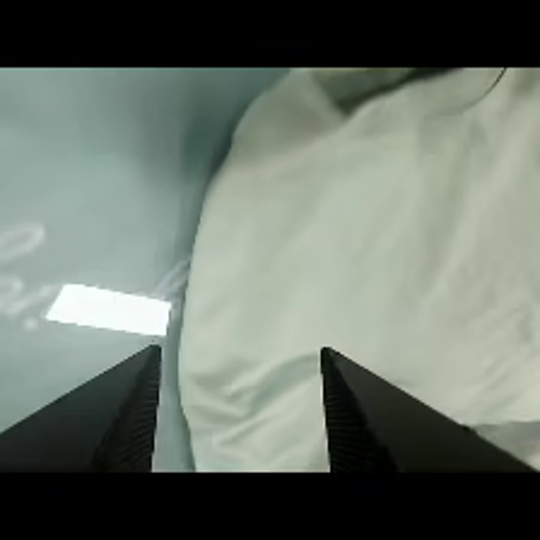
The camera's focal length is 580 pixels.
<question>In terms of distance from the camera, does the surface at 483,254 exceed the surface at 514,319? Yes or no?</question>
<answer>no</answer>
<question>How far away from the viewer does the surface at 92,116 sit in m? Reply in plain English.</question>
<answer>About 0.181 m from the camera.</answer>
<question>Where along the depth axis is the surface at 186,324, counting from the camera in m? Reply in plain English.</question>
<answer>I'd say 0.254 m.</answer>
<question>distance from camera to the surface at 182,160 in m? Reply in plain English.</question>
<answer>About 0.206 m from the camera.</answer>
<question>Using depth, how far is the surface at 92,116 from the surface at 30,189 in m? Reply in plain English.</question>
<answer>Somewhere around 0.031 m.</answer>
